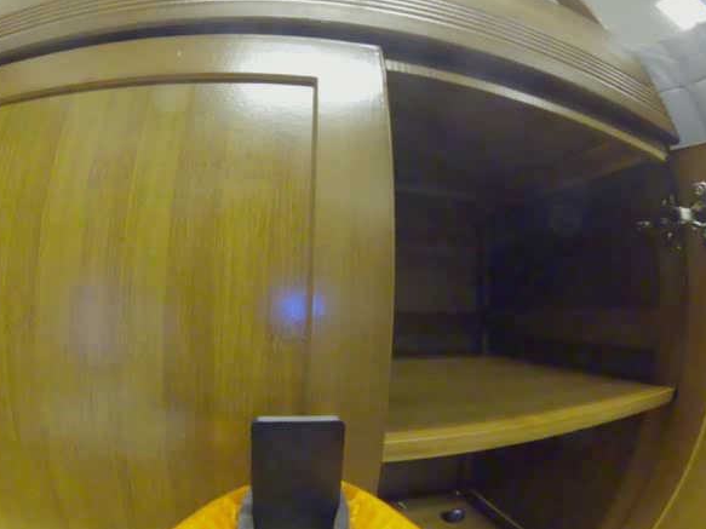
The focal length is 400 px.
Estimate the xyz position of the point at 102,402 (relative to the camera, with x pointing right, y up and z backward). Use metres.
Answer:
(-0.081, -0.050, -0.100)

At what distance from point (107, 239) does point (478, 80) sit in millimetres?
144

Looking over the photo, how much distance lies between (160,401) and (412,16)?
0.17 metres

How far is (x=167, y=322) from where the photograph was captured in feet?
0.35

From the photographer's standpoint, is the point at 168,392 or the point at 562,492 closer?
the point at 168,392

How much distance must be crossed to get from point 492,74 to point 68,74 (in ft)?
0.51

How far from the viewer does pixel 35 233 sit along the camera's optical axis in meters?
0.10

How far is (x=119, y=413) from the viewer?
10.0 centimetres

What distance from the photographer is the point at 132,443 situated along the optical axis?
99mm

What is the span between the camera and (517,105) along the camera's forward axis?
13.2 centimetres

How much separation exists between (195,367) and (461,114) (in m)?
0.15

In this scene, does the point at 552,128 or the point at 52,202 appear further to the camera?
the point at 552,128

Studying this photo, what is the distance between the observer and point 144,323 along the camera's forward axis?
10.6cm

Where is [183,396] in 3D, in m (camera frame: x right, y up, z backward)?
(-0.052, -0.046, -0.105)

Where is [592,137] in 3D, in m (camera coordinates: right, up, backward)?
(0.113, 0.068, -0.146)

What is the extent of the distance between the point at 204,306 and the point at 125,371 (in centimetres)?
3.6

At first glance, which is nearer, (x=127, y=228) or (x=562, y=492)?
(x=127, y=228)

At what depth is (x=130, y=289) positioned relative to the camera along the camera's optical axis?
107 mm

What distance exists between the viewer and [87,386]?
0.328 feet

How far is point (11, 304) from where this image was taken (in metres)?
0.10

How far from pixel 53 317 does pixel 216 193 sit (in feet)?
0.24
